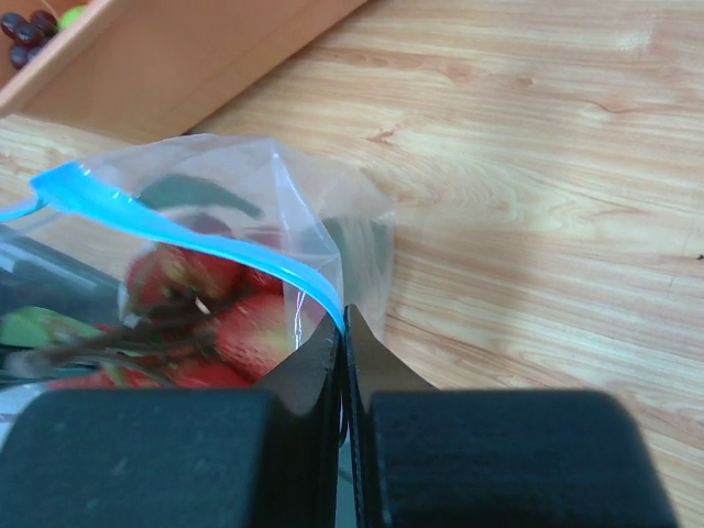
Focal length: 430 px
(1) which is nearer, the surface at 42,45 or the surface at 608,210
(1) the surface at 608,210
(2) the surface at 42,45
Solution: (1)
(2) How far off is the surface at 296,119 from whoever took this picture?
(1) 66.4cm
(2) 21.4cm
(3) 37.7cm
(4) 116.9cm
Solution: (3)
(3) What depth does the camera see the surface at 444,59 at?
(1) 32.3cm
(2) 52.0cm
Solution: (1)
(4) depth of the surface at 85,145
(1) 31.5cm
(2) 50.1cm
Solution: (2)
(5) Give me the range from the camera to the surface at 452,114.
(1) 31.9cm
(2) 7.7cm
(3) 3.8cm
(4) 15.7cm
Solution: (1)
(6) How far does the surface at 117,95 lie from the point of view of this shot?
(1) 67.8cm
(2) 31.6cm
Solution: (2)
